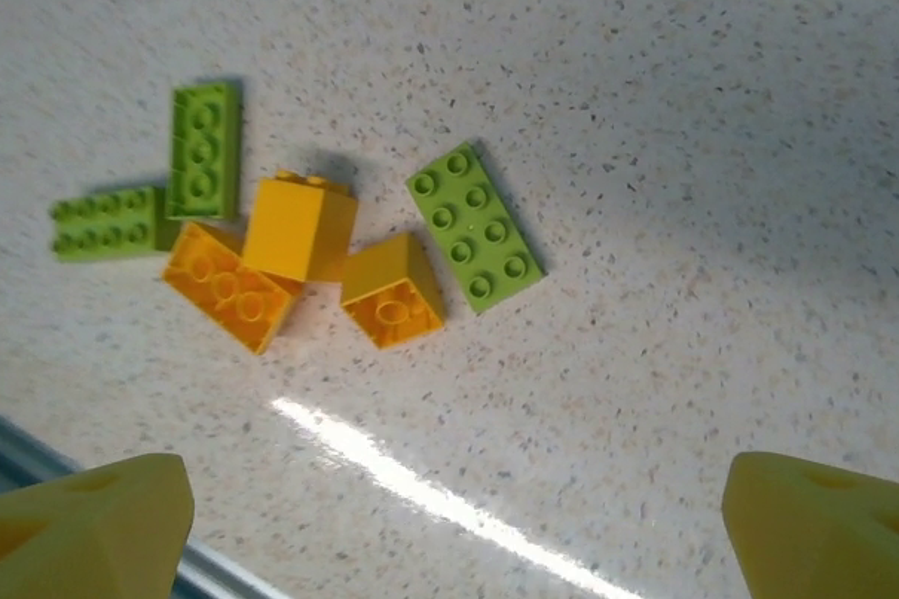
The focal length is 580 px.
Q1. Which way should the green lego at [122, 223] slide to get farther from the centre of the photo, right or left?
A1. left

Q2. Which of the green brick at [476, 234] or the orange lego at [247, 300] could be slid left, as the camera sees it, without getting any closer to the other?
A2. the orange lego

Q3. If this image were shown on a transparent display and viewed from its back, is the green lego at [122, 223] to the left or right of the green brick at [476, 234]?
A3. right

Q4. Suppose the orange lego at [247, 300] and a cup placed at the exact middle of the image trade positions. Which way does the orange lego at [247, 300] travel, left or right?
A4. right

